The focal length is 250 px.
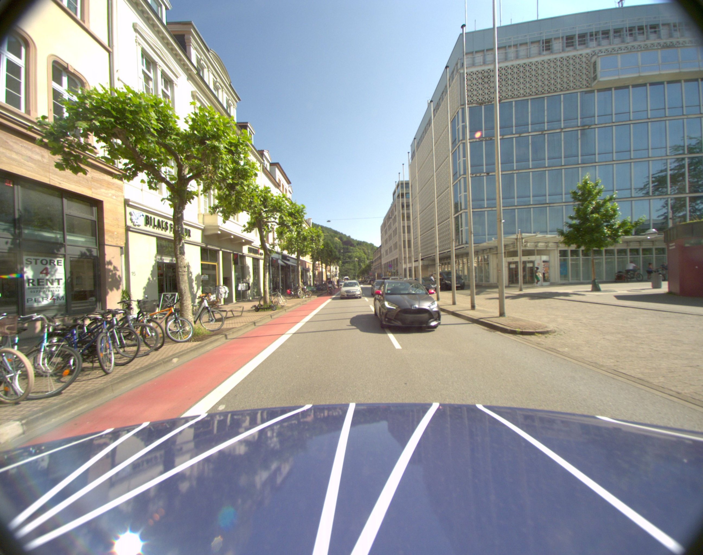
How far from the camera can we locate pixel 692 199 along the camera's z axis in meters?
26.7

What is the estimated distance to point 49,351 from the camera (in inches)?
141

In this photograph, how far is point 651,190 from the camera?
90.0 ft

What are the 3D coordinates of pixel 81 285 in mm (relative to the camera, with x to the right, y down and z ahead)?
(-9966, 195, 9075)

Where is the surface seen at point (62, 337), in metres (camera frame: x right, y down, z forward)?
(-5.00, 0.99, 4.26)

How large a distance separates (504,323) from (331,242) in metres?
26.2

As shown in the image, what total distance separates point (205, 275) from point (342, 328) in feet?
43.1

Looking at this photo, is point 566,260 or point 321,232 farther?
point 566,260

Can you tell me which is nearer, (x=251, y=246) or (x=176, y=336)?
(x=176, y=336)

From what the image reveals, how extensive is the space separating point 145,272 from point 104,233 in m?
2.20

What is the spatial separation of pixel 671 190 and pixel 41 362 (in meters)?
46.5

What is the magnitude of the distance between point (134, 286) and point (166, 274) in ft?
10.4

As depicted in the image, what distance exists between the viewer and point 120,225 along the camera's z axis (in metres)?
9.79

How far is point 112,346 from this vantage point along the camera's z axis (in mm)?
4551

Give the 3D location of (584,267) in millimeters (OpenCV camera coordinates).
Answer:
(23320, -1292, 24801)

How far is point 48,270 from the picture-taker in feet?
25.2

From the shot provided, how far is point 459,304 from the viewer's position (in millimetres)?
13809

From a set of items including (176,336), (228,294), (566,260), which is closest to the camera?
(176,336)

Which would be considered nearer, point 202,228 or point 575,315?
point 575,315

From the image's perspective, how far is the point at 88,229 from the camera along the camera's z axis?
8.97 meters

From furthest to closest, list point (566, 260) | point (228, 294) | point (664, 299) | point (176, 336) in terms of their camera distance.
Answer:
point (566, 260)
point (228, 294)
point (664, 299)
point (176, 336)

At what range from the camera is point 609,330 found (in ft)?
22.5

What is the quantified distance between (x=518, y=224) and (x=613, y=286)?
11.6 metres
